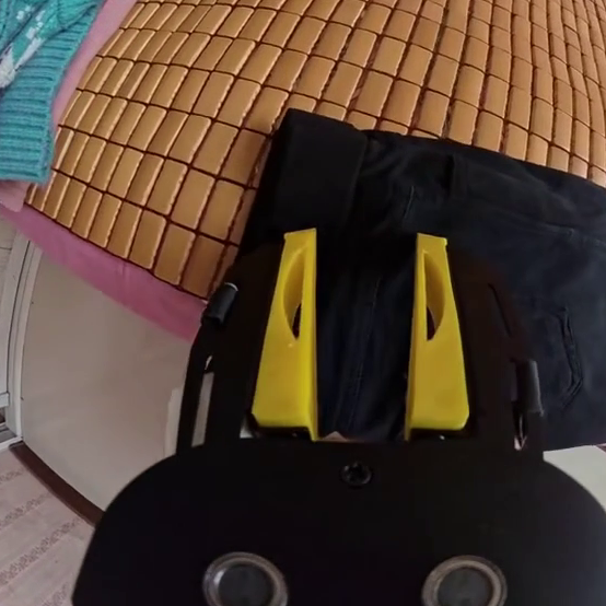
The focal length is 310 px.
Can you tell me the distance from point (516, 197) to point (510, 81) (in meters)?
0.115

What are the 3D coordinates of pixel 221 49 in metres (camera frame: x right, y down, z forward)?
(-0.079, -0.199, 0.194)

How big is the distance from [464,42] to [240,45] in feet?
0.647

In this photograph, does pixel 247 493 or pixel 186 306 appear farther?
pixel 186 306

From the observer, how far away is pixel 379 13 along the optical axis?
0.581ft

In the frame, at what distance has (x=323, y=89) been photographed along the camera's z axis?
7.41 inches

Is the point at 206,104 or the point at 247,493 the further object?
the point at 206,104

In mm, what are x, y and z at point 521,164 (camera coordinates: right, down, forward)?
(162, -98, 173)

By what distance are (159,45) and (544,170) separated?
0.355m

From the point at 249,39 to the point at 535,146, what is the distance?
254 mm

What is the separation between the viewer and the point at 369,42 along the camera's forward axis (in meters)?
0.180

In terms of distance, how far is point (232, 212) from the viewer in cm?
19.9

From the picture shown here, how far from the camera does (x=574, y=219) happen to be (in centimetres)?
16.7

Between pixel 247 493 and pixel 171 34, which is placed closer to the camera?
pixel 247 493

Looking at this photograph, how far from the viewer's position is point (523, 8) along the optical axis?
16.2cm

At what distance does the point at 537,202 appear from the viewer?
0.168 m

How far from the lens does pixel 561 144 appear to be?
16.9cm

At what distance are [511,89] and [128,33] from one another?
0.373m

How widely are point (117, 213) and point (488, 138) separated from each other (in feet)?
0.947

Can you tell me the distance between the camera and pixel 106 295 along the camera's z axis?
0.249 metres

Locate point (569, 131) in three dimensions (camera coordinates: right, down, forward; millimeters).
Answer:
(226, -138, 167)
